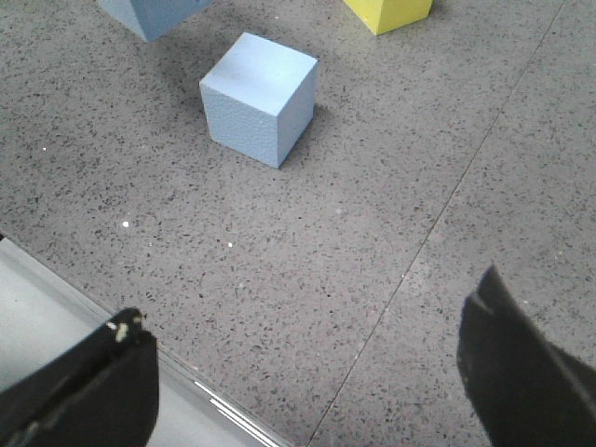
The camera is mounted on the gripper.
Relative to my fingertips, how far to the side is the yellow cube (cm)? Round it. Reply in plain English.
=> For the fingers to line up with the yellow cube, the hand should shift 7 centimeters right.
In the end effector frame, what up/down move lines me up with the yellow cube (cm)? Round it. Reply in plain English.
=> From the hand camera's perspective, the yellow cube is offset from the gripper centerline by 9 centimeters up.
From the fingertips, how far forward (along the gripper axis) is the yellow cube (cm)? Round it. Reply in plain English.
=> Ignoring sideways offset, the yellow cube is ahead of the fingertips along the gripper's pointing direction by 35 centimeters.
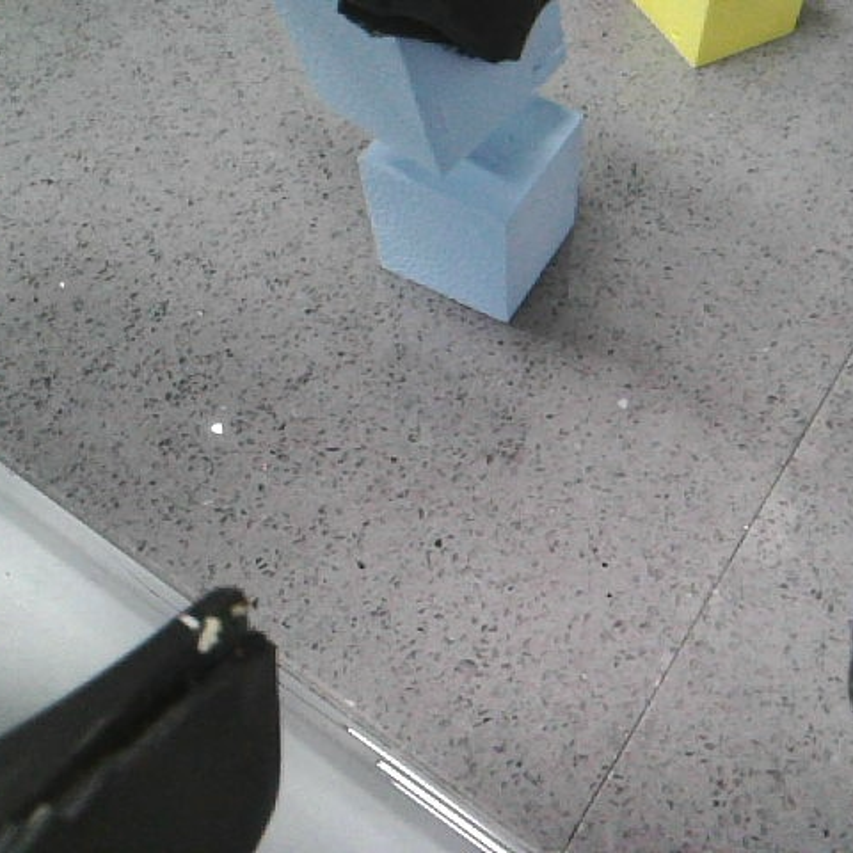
Relative to my fingertips, how far to the side is the yellow cube (cm)? Round it. Reply in plain English.
=> For the fingers to line up with the yellow cube, the hand should shift 7 centimeters right.
In the end effector frame, what up/down move lines me up with the yellow cube (cm)? Round it. Reply in plain English.
=> From the hand camera's perspective, the yellow cube is offset from the gripper centerline by 9 centimeters up.
From the fingertips, how far forward (along the gripper axis) is the yellow cube (cm)? Round it. Reply in plain English.
=> Ignoring sideways offset, the yellow cube is ahead of the fingertips along the gripper's pointing direction by 34 centimeters.
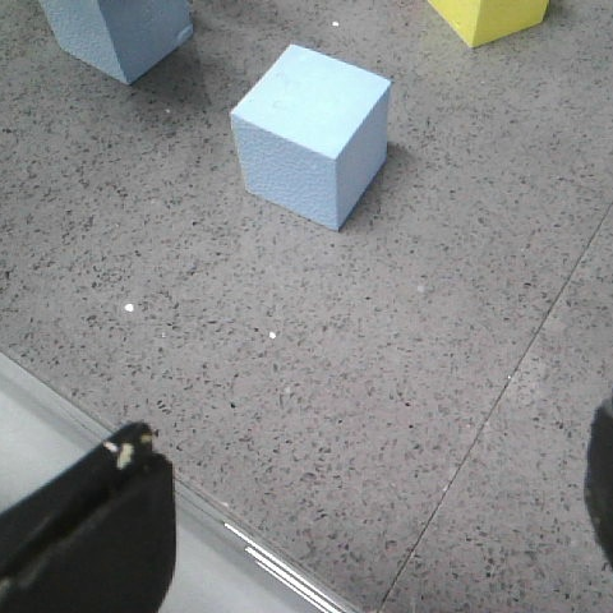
Relative to my fingertips, how far to the side is the yellow cube (cm)? Round it. Reply in plain English.
=> For the fingers to line up with the yellow cube, the hand should shift 7 centimeters right.
In the end effector frame, what up/down move lines me up with the yellow cube (cm)? Round it. Reply in plain English.
=> From the hand camera's perspective, the yellow cube is offset from the gripper centerline by 9 centimeters up.
From the fingertips, how far forward (along the gripper axis) is the yellow cube (cm)? Round it. Reply in plain English.
=> Ignoring sideways offset, the yellow cube is ahead of the fingertips along the gripper's pointing direction by 35 centimeters.
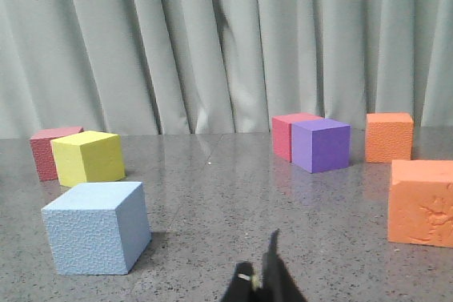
Relative to my fingertips, how far to the side is the yellow cube (cm)? Round it. Reply in plain English.
=> For the fingers to line up with the yellow cube, the hand should shift 21 centimeters left.
From the fingertips, how far forward (along the gripper axis) is the yellow cube (cm)? Round it. Reply in plain English.
=> Ignoring sideways offset, the yellow cube is ahead of the fingertips along the gripper's pointing direction by 38 centimeters.
